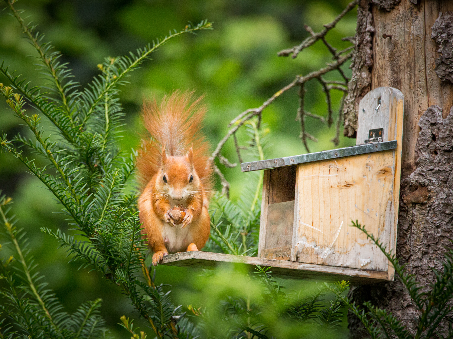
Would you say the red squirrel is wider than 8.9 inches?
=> no
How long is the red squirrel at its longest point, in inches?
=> Tip to tip, the red squirrel measures about 10.0 inches.
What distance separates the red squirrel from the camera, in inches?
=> Along the camera's viewing axis, the red squirrel is 39.0 inches out.
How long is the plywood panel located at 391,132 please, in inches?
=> Judging from the image, the plywood panel located at 391,132 is about 11.1 inches long.
